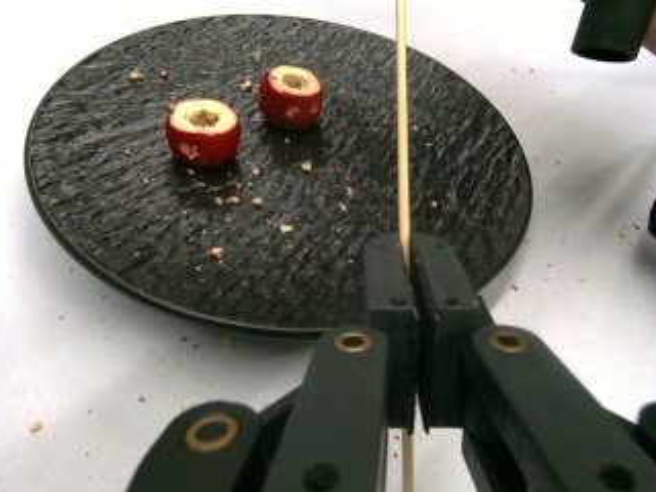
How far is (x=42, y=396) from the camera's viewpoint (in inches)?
5.25

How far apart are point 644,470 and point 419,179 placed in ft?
0.54

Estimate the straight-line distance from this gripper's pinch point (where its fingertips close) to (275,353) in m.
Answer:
0.06

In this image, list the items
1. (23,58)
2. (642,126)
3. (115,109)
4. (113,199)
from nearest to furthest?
1. (113,199)
2. (115,109)
3. (23,58)
4. (642,126)

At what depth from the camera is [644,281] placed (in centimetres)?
19.2

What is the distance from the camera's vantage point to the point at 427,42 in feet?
1.05

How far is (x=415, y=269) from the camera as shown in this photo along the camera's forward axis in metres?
0.09

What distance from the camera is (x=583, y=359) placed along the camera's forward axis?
162 mm

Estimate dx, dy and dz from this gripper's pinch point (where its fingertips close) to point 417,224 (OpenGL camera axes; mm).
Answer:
(19, 15, -69)

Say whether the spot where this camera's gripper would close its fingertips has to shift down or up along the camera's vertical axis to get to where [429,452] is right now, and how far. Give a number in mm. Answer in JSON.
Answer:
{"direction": "down", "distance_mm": 57}

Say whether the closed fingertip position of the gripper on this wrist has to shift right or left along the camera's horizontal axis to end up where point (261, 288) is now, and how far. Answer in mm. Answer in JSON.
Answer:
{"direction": "left", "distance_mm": 39}

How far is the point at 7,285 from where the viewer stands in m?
0.15

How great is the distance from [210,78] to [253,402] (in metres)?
0.16

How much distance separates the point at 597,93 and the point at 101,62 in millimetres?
313

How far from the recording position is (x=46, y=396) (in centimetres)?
13.3

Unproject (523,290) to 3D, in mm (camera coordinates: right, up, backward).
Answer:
(82, -18, -180)

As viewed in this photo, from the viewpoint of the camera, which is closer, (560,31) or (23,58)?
(23,58)

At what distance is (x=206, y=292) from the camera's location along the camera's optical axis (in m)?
0.14

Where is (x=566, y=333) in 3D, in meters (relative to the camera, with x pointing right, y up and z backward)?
(0.094, -0.034, -0.169)

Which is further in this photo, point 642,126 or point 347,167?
point 642,126

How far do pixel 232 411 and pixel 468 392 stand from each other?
3.8 cm

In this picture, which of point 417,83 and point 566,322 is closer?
point 566,322

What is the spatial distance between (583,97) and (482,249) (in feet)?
0.68

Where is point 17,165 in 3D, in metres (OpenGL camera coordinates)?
(-0.128, 0.033, -0.190)

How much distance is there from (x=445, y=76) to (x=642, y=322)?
0.16m

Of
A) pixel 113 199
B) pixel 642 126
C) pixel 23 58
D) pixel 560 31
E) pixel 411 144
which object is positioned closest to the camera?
pixel 113 199

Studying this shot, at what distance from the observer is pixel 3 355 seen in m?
0.14
